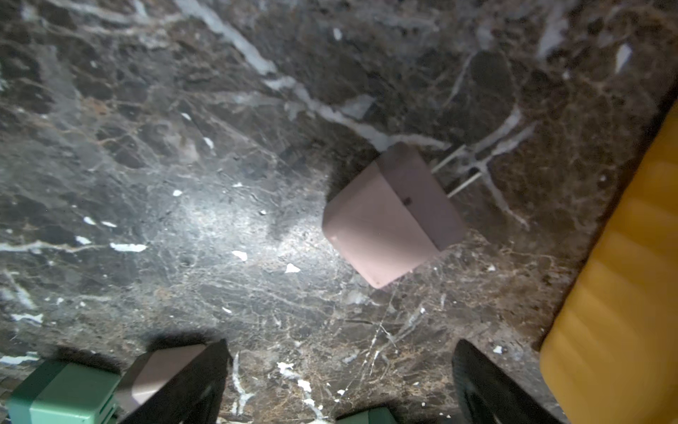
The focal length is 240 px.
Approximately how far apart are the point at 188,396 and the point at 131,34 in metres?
0.118

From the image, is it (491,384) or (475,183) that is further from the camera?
(475,183)

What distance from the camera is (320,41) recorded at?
0.291 ft

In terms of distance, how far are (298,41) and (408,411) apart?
0.241 meters

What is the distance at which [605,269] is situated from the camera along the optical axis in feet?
0.386

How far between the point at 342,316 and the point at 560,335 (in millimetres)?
131

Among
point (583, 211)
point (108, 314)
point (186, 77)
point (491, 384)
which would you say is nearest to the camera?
point (491, 384)

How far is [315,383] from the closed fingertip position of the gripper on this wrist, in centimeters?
10.3

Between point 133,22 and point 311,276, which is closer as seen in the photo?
point 133,22

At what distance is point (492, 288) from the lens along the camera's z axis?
13.9 centimetres

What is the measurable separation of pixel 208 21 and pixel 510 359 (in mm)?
245

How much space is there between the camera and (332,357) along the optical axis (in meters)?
0.162

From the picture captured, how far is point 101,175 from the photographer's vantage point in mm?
109

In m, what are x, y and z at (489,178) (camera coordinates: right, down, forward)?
(0.072, -0.016, 0.112)

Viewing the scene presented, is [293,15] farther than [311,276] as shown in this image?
No

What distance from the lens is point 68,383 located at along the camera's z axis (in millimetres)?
151

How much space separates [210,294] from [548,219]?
0.187 m

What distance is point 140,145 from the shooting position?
0.103 m

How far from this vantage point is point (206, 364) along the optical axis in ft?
0.262

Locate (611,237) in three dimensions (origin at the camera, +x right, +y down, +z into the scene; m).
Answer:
(0.136, 0.010, 0.117)

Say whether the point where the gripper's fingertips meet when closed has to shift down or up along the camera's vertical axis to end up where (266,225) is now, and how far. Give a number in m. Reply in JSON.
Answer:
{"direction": "up", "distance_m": 0.046}

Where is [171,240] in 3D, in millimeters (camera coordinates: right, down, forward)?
(-85, 12, 123)

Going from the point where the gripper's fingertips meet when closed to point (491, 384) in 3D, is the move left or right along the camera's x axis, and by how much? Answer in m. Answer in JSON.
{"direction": "right", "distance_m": 0.046}

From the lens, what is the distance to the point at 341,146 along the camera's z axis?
4.13 inches

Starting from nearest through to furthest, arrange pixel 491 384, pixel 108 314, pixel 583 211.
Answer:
1. pixel 491 384
2. pixel 583 211
3. pixel 108 314

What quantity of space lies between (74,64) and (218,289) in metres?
0.109

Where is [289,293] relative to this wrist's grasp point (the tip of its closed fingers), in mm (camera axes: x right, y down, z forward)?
(-28, -8, 43)
